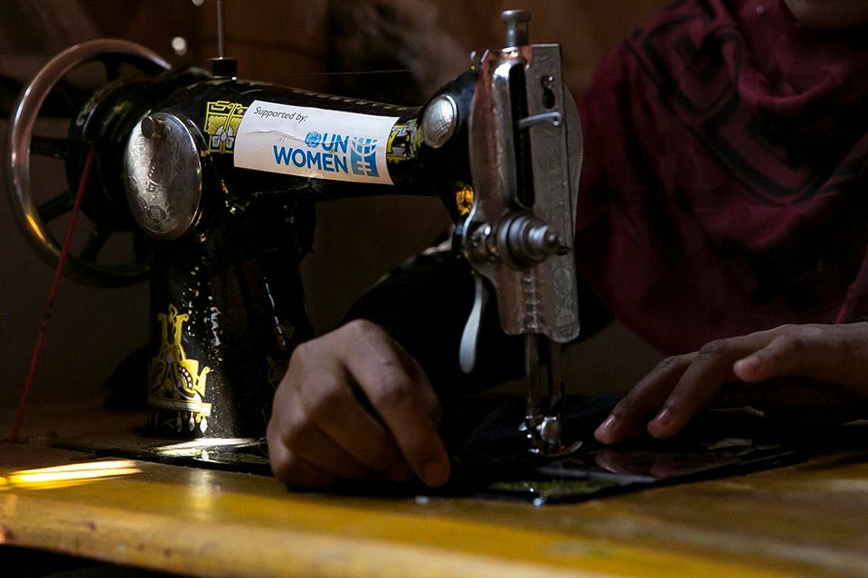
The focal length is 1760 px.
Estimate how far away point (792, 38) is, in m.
1.154
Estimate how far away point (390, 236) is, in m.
1.308
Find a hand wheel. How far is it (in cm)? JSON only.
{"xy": [54, 145], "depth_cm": 105.8}
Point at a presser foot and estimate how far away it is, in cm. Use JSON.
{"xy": [547, 437], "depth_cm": 83.4}
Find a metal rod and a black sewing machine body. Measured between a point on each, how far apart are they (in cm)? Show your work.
Metal rod: pixel (533, 381), depth: about 82.7 cm
Black sewing machine body: pixel (279, 191), depth: about 93.7 cm
Difference across the image: about 16.0 cm
Depth difference = 93.7 - 82.7 = 11.0 cm
Total distance = sqrt(difference across the image^2 + depth difference^2) = sqrt(16.0^2 + 11.0^2) = 19.4 cm
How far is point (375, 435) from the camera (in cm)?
79.3
